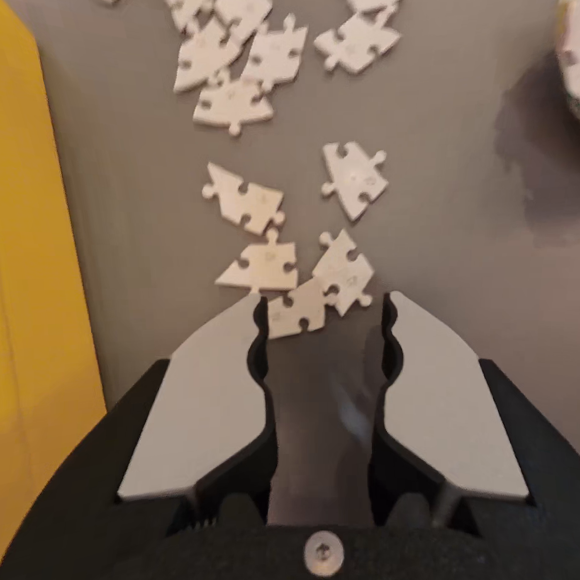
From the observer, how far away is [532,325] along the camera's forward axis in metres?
0.149

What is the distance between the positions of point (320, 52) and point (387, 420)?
192mm

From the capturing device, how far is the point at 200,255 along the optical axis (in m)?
0.181

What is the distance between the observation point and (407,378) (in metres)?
0.080

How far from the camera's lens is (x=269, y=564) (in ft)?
0.147

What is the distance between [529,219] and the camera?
0.157 meters

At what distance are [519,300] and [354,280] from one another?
0.082 m

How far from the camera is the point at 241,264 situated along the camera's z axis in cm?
17.8

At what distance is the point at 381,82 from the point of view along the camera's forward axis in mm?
180

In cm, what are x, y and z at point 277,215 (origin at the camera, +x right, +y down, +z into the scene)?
(-0.4, -3.6, 17.4)

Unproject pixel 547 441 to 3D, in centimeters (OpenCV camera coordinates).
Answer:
(5.4, 3.2, 6.1)

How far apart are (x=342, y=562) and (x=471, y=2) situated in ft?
0.811

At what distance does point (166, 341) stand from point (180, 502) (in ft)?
0.411

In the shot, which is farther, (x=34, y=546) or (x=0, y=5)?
(x=0, y=5)

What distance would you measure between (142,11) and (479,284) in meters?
0.229

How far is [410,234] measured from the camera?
16.6cm

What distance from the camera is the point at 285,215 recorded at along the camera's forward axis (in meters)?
0.178

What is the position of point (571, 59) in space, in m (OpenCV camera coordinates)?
(0.119, -0.096, 0.136)

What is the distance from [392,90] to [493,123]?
5.4cm
